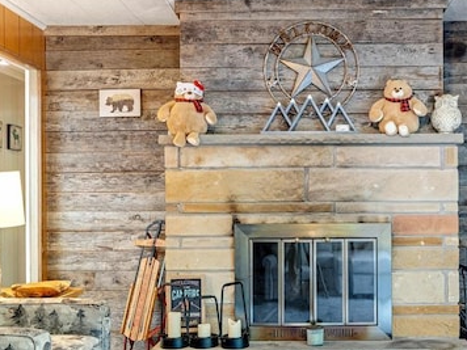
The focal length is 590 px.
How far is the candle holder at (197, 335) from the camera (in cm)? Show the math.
Edge pixels: (201, 294), (205, 348)
Actual size ≈ 32.8 cm
Size in the image = sqrt((205 - 201)^2 + (348 - 294)^2) = 54 px
Depth = focal length * actual size / size in the image = 590 * 32.8 / 54 = 358.4 cm
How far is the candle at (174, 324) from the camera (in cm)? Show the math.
Edge pixels: (173, 311), (173, 338)
Actual size ≈ 16.0 cm
Size in the image = 338 - 311 = 27 px
Depth = focal length * actual size / size in the image = 590 * 16.0 / 27 = 349.6 cm
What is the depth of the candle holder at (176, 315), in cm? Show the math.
Edge pixels: (170, 283), (169, 349)
Actual size ≈ 39.5 cm
Size in the image = sqrt((170 - 169)^2 + (349 - 283)^2) = 66 px
Depth = focal length * actual size / size in the image = 590 * 39.5 / 66 = 353.1 cm
